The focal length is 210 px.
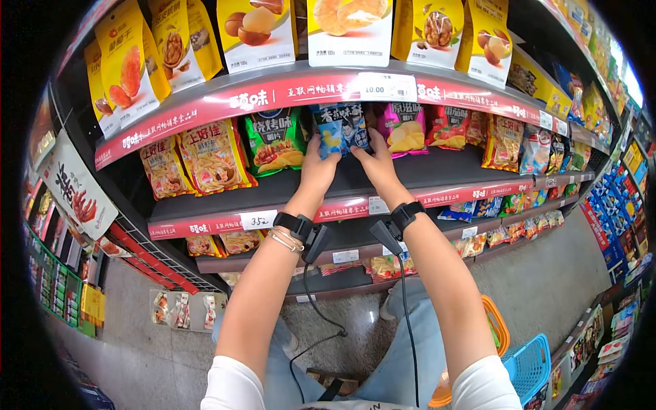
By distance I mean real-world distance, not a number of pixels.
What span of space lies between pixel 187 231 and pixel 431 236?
0.50 m

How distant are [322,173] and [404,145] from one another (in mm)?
253

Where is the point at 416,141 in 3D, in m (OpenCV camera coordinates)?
(0.180, -0.157, 0.479)

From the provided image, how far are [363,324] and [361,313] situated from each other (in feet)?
0.17

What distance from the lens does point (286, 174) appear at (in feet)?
1.55

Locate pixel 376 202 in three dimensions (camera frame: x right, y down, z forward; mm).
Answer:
(69, -5, 434)

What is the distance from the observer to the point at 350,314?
87.1 cm

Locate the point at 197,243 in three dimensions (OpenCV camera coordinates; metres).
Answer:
(-0.460, 0.122, 0.547)

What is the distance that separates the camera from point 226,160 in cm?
37.7

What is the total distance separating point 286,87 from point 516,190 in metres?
0.69

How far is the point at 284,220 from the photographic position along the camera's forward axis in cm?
29.5

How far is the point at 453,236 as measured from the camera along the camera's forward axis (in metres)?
0.82

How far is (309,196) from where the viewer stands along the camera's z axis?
31.7 cm

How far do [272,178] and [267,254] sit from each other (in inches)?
9.81

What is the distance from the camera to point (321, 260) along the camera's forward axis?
0.63 m

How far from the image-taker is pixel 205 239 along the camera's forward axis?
542 millimetres

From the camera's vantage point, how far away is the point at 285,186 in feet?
1.59
